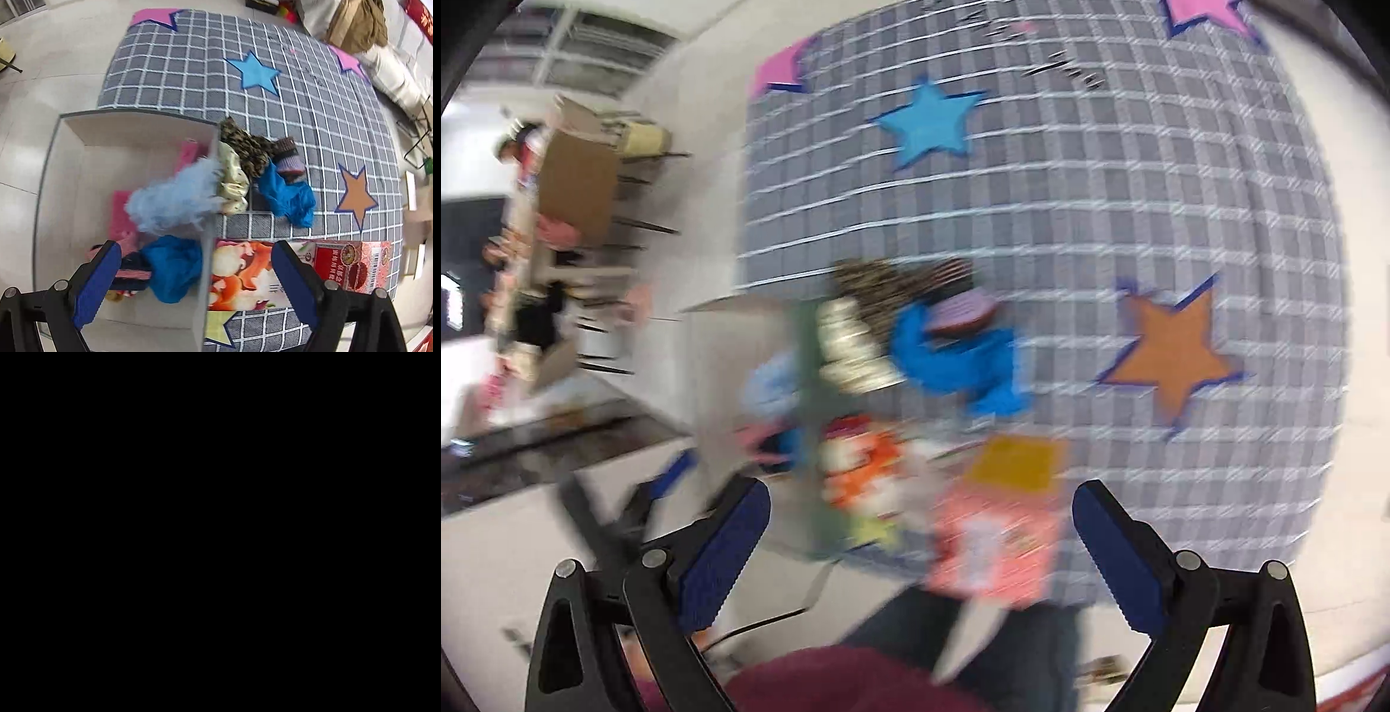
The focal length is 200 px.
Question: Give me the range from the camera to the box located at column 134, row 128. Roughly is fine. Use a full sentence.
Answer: The distance from the camera to the box located at column 134, row 128 is 10 in.

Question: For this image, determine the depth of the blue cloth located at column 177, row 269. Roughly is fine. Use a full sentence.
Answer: Measured from the camera, the blue cloth located at column 177, row 269 is 8 in away.

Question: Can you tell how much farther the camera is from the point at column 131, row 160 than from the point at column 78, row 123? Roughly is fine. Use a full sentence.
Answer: The front-to-back separation from the point at column 78, row 123 back to the point at column 131, row 160 is 3 in.

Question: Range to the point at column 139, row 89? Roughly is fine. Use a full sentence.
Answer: The point at column 139, row 89 appears at a camera distance of 12 in.

